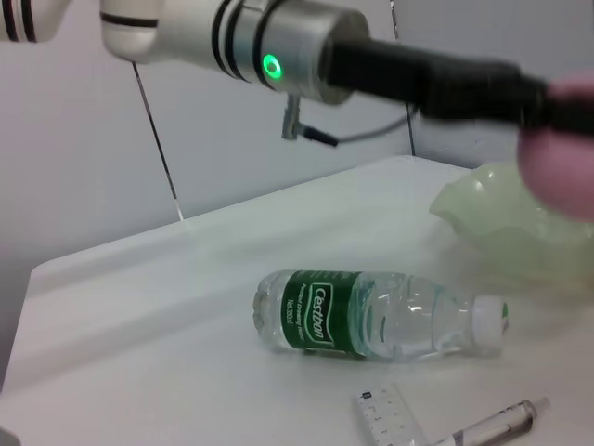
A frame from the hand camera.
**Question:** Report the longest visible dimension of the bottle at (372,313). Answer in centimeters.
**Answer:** Roughly 18.0 centimeters.

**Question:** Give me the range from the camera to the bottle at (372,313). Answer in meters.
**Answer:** Its depth is about 0.375 meters.

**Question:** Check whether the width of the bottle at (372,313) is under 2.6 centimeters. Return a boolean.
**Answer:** False

